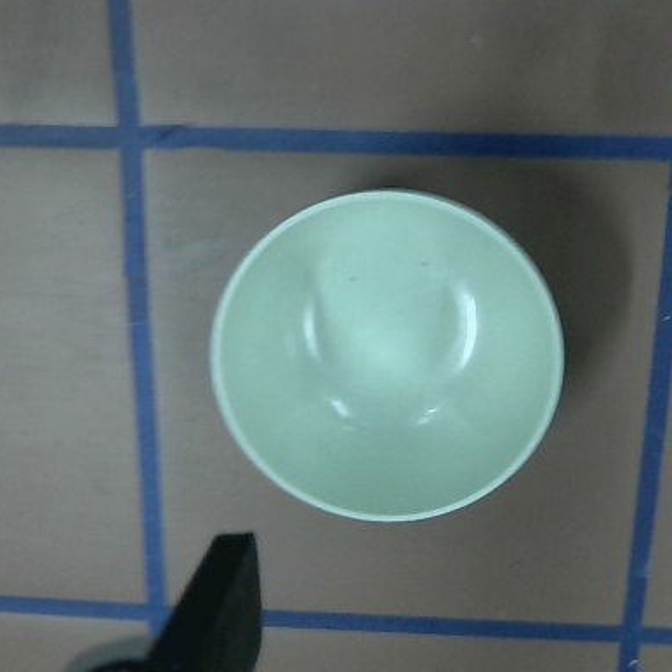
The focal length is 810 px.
How far forward is the green bowl at x=388, y=337, measured from the fingertips along where the gripper points? No need to be exact. Say it as you would aloud.

Eight inches

